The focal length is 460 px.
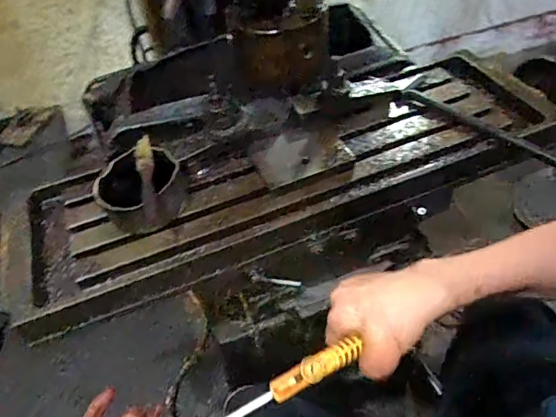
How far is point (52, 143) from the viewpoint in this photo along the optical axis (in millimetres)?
1538

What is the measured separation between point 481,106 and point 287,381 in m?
0.55

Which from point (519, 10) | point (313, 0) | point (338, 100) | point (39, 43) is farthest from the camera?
point (519, 10)

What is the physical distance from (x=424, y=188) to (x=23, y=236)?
0.56 meters

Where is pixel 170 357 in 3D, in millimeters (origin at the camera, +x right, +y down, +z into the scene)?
(-334, 463, 1419)

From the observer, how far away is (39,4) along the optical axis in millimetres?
1443

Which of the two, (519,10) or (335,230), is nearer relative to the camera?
(335,230)

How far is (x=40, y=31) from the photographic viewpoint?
1524 mm

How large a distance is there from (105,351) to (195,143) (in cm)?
97.5

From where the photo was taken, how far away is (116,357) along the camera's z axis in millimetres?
1393

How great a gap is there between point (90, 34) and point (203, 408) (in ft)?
4.12

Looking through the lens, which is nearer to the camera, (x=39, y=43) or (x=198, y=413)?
(x=198, y=413)

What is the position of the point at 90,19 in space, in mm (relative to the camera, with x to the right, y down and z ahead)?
(-617, -621, 1509)

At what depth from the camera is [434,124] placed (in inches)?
27.99

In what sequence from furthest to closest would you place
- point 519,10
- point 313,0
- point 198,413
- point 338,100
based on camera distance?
point 519,10
point 198,413
point 338,100
point 313,0

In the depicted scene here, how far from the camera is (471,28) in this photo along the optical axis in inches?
90.20

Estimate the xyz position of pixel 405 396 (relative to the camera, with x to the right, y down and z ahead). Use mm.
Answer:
(190, 278, 678)

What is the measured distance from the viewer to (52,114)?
5.322ft

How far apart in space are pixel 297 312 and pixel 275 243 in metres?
0.15

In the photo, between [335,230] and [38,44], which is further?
[38,44]

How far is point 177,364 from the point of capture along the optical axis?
1429mm

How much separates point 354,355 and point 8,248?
1.622ft

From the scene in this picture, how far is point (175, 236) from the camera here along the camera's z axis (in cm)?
59.5
